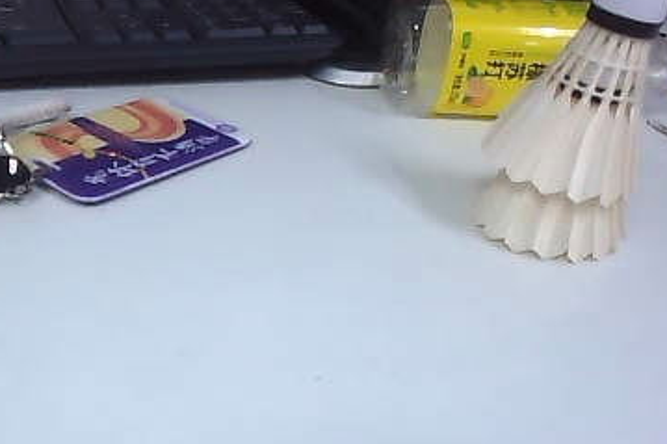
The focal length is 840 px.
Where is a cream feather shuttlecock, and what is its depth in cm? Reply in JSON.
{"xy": [562, 143], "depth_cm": 33.2}
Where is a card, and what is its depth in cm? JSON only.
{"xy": [99, 155], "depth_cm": 38.6}
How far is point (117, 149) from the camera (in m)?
0.39
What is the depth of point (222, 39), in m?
0.47
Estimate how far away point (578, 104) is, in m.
0.33
